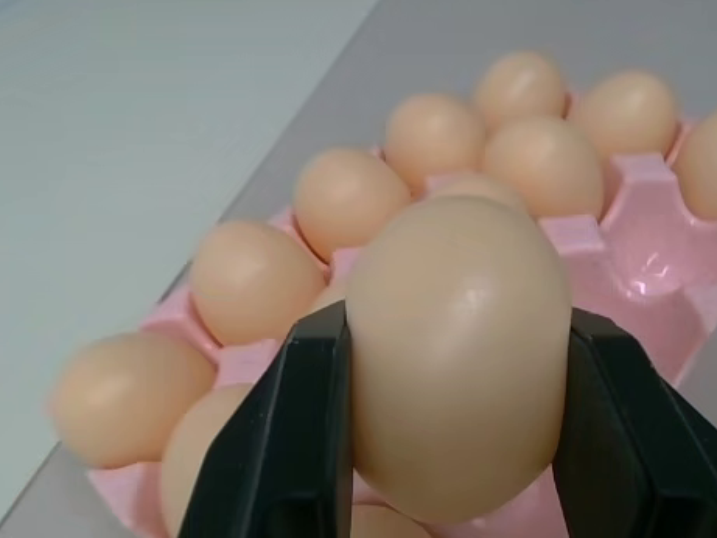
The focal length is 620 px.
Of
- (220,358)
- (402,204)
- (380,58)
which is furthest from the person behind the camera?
(380,58)

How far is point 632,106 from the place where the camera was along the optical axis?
0.209m

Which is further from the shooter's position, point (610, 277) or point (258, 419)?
point (610, 277)

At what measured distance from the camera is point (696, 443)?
6.6cm

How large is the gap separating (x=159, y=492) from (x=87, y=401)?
0.032 metres

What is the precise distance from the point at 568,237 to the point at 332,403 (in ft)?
0.409

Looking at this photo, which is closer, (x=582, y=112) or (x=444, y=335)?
(x=444, y=335)

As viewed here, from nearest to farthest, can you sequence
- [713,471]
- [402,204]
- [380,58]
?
[713,471], [402,204], [380,58]

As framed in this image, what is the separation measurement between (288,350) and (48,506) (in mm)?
145

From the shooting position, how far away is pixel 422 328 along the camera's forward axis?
0.267 feet

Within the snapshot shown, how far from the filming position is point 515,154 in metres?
0.190

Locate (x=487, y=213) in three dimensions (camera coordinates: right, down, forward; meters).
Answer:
(0.020, -0.008, 0.092)

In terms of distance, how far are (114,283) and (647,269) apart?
20.0cm

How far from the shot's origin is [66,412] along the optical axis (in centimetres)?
15.6

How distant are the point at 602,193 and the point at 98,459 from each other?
166mm

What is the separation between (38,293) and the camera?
0.257 m

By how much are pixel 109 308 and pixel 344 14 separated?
0.970 ft

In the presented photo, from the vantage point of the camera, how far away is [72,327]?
23.8cm

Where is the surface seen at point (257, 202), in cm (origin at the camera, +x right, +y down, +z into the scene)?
(-4.5, -2.9, 27.7)

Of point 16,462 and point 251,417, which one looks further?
point 16,462

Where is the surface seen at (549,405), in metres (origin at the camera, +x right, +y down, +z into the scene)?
(0.027, 0.019, 0.083)

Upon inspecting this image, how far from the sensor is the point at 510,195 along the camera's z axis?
0.589ft

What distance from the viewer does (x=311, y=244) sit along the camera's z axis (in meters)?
0.203
